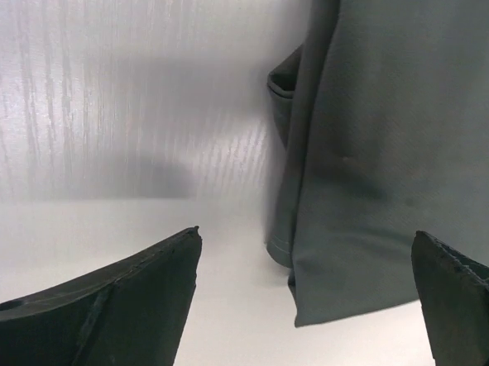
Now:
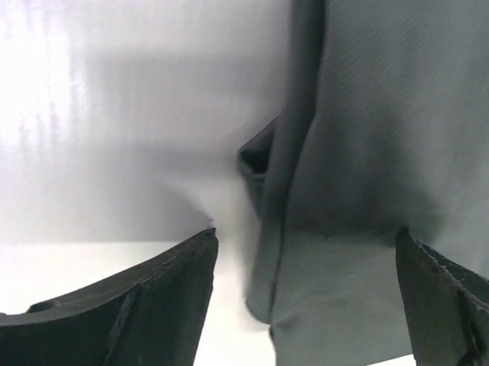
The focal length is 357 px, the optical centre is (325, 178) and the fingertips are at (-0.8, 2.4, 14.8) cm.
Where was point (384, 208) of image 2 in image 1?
[392, 152]
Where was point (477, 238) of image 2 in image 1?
[477, 177]
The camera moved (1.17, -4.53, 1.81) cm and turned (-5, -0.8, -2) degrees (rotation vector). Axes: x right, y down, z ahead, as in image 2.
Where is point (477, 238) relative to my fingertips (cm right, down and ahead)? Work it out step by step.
In image 1: (477, 177)
Lens distortion: small
Without the rotation = (477, 177) rotated by (5, 0.8, 2) degrees = (484, 151)
Disparity in y = 151 - 238 = -87 px
Pixels from centre = 151 - 178 = -27 px
Depth = (focal length × move down - pixels from centre × move ahead) / disparity = (357 × (-4.53) - (-27) × 1.81) / (-87) = (-1617.21 - (-48.87)) / (-87) = -1568.34 / (-87) = 18.0 cm
Right of the camera = (x - centre x) × depth / focal length = (477 - 325) × 18.0 / 357 = 7.7 cm
Down from the camera = (y - centre y) × depth / focal length = (238 - 178) × 18.0 / 357 = 3.0 cm
Offset = (right, down, depth) - fingertips = (7.7, 3.0, 18.0) - (-0.8, 2.4, 14.8) = (8.5, 0.6, 3.2) cm
Would the fingertips close on that exact spot? no
